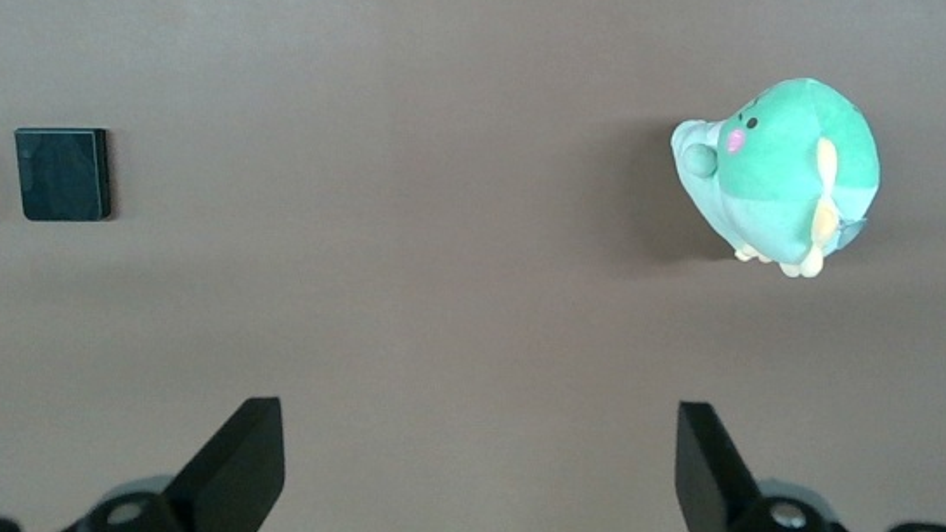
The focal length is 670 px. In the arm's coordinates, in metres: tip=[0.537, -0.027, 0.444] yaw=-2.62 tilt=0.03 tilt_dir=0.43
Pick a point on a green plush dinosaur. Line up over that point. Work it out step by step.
Green plush dinosaur: at (782, 175)
Spot straight below the gripper: (528, 183)
Gap right in the picture: about 0.167 m
Gap up in the picture: about 0.026 m
Picture right, in the arm's axes = (cos(yaw), sin(yaw)) = (cos(-2.62), sin(-2.62)) = (-0.867, -0.498)
Picture up, in the arm's axes = (-sin(yaw), cos(yaw)) = (0.498, -0.867)
Move = gap right * picture right + gap up * picture up = 0.167 * (-0.867, -0.498) + 0.026 * (0.498, -0.867) = (-0.132, -0.106) m
Goal = tip + move = (0.537, -0.027) + (-0.132, -0.106) = (0.405, -0.133) m
Length of the move = sqrt((-0.132)^2 + (-0.106)^2) = 0.169 m
Lined up already (within 0.02 m)? 0.169 >= 0.02, so no
